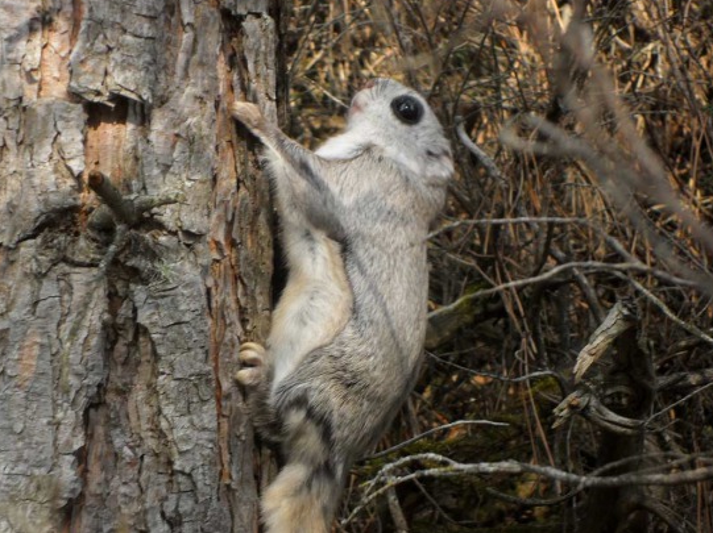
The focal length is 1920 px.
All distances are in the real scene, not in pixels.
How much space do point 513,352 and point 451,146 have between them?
122 cm

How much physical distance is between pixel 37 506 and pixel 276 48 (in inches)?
98.3

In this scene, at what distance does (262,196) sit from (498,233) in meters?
3.90

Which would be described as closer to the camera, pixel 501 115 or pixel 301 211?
pixel 301 211

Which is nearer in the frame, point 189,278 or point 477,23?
point 189,278

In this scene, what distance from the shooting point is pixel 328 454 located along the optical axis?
648 cm

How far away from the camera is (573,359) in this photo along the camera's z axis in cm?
971

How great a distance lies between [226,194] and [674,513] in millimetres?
3376

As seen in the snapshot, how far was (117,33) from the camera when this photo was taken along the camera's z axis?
543 centimetres

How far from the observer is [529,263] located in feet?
34.3

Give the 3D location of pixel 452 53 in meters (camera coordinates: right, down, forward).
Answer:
(0.53, -1.18, 10.66)

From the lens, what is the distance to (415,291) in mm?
7782

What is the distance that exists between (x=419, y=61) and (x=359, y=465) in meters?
2.13

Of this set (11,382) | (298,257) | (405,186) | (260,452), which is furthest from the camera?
(405,186)

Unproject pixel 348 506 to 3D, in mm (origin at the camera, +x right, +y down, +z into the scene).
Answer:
(-42, 1271, 10189)

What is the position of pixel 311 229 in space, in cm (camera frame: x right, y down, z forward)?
(-17, -14, 732)

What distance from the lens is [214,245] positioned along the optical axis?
225 inches

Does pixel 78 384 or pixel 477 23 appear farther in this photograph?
pixel 477 23

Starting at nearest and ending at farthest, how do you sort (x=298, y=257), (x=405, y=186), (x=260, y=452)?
1. (x=260, y=452)
2. (x=298, y=257)
3. (x=405, y=186)

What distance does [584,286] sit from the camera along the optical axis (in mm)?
9528

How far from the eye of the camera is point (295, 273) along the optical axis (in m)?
7.05

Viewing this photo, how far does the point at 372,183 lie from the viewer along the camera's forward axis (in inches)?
330

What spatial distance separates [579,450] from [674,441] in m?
0.78
